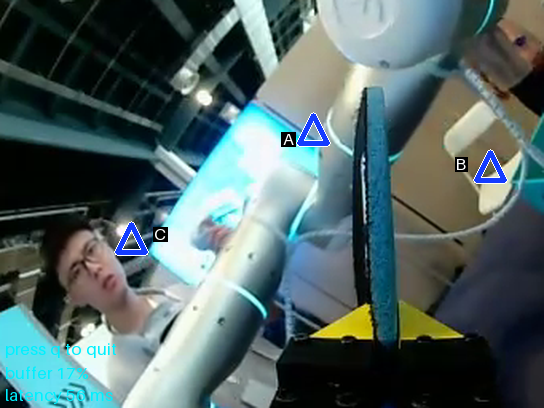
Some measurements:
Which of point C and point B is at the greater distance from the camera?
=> point C
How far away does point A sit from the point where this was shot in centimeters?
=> 201
